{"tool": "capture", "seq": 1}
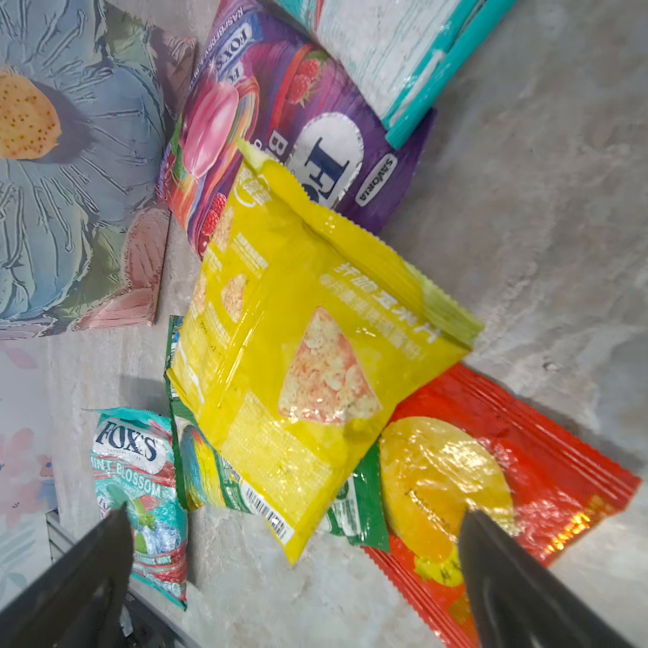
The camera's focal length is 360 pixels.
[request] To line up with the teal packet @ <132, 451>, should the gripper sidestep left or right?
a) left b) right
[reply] a) left
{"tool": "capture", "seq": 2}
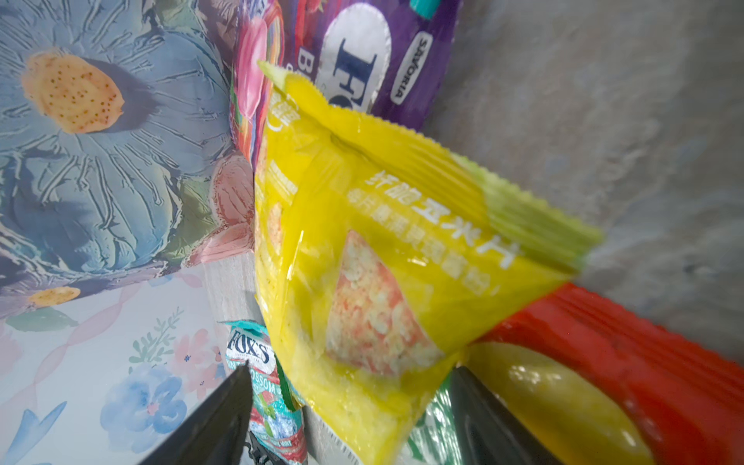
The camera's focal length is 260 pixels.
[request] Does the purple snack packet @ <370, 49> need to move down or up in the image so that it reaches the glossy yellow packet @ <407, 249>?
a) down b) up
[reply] a) down
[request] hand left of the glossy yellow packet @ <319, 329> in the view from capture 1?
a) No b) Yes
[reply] b) Yes
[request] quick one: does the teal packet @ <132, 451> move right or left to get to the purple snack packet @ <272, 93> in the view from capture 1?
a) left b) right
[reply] b) right
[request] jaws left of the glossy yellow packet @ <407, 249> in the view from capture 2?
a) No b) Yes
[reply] b) Yes
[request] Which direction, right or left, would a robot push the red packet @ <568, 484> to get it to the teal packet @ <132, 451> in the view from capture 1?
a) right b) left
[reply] b) left
